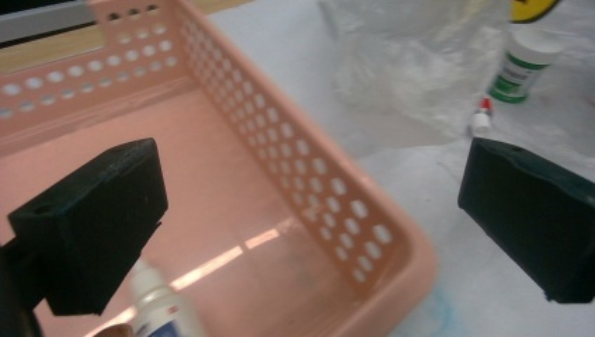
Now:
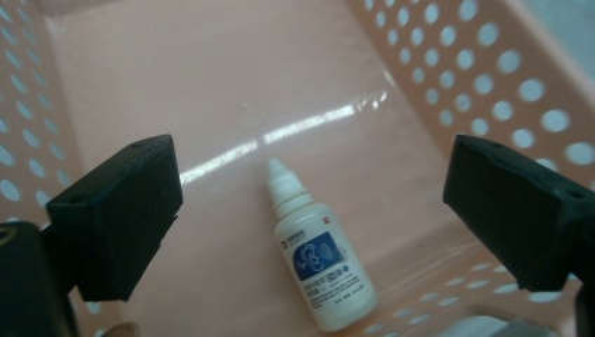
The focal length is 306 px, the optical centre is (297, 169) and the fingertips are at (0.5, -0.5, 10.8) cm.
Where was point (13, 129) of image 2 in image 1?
out of view
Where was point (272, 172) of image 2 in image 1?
[136, 270]
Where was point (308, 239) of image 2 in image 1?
[153, 331]
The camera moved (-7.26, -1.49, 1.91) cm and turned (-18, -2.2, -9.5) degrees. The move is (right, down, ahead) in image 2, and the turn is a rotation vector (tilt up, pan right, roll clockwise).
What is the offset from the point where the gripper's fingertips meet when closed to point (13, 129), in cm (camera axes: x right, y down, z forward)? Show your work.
Match in image 1: out of view, so can't triangulate
Depth by eye ~ 13.2 cm
Right of the camera ~ -12.4 cm
Down from the camera ~ -1.7 cm
Offset = (right, down, depth) - fingertips = (-12.4, -1.7, 13.2) - (0.5, -0.5, 10.8) = (-12.9, -1.2, 2.4) cm
Would closing now pinch that exact spot? no
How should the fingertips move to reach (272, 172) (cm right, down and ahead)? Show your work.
Match in image 1: (136, 270)
Lens distortion: small
Corrected for the turn = (136, 270) rotated by (18, 2.2, 9.5) degrees = (151, 145)
Parallax in x = 151 - 272 = -121 px
Pixels from centre = 151 - 297 = -146 px
Depth = (focal length * move right - pixels from centre * move ahead) / parallax = (306 * (-7.26) - (-146) * 1.91) / (-121) = (-2221.56 - (-278.86)) / (-121) = -1942.7 / (-121) = 16.1 cm
Right of the camera = (x - centre x) * depth / focal length = (272 - 297) * 16.1 / 306 = -1.3 cm
Down from the camera = (y - centre y) * depth / focal length = (172 - 169) * 16.1 / 306 = 0.2 cm
Offset = (right, down, depth) - fingertips = (-1.3, 0.2, 16.1) - (0.5, -0.5, 10.8) = (-1.8, 0.7, 5.3) cm
Would closing now pinch that exact spot? no
